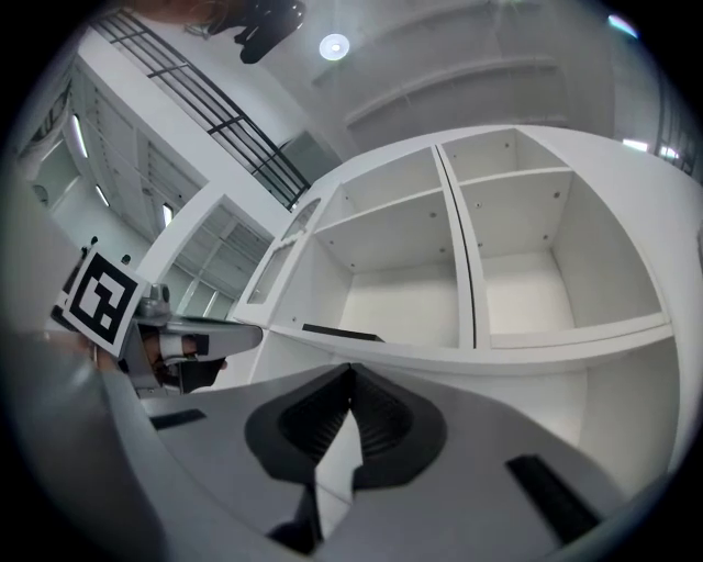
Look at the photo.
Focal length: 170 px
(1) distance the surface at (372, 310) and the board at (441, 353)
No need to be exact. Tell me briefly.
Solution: 15 inches
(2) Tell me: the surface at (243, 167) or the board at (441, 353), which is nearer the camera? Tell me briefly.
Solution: The board at (441, 353), by the look of it.
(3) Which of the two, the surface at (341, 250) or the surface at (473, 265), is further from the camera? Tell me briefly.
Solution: I think the surface at (341, 250).
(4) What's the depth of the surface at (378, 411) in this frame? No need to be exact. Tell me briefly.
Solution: Its depth is about 3 inches.
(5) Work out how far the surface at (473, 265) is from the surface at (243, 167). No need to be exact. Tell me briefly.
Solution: Roughly 99 inches in a straight line.
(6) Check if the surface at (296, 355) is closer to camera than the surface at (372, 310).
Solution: yes
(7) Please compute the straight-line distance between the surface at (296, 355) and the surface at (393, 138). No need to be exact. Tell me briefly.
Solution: The distance is about 162 inches.
